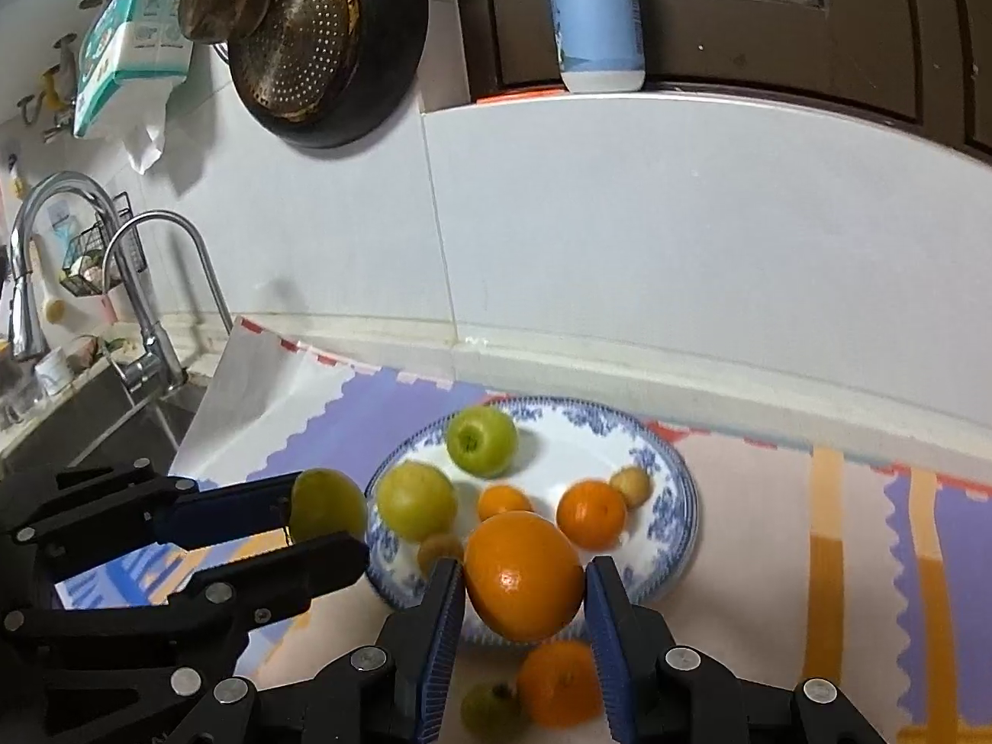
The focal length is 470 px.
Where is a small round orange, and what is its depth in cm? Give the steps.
Pixel: (591, 512)
Endpoints: (565, 494), (620, 533)
Apparent span = sqrt((620 - 565)^2 + (533 - 494)^2) = 67 px
Real span: about 3.9 cm
Distance = focal length * real span / apparent span = 470 * 3.9 / 67 = 27.4 cm
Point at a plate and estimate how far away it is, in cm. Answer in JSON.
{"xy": [565, 439], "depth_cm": 35.3}
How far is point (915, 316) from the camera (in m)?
0.226
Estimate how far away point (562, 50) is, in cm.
23.3
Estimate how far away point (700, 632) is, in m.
0.225
